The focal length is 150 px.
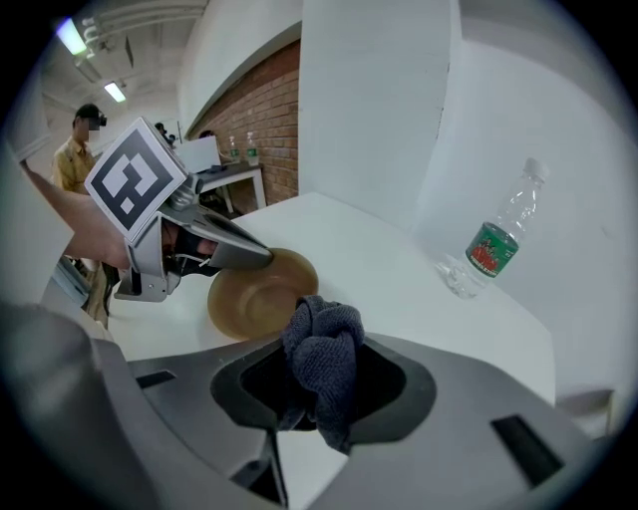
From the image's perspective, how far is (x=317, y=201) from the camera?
435 millimetres

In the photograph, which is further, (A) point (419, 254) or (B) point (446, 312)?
(A) point (419, 254)

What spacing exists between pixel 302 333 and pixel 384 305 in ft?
0.515

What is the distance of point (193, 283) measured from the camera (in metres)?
0.202

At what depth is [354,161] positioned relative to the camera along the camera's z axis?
0.358 metres

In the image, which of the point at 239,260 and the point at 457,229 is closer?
the point at 239,260

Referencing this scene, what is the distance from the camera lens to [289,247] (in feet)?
0.921

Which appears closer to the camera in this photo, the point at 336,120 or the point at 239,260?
the point at 239,260

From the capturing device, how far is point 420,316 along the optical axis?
0.617ft

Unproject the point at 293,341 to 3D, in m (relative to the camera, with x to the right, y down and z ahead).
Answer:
(-0.018, 0.053, 0.083)

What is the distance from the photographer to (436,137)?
0.209m

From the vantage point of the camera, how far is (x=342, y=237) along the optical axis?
0.311 meters

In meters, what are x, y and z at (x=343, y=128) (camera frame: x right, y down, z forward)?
(0.052, -0.323, 0.322)

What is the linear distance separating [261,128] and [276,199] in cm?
51.6

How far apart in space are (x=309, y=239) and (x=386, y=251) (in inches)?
6.13

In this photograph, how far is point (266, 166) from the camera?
96.4cm

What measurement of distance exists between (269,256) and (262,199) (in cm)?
118.1
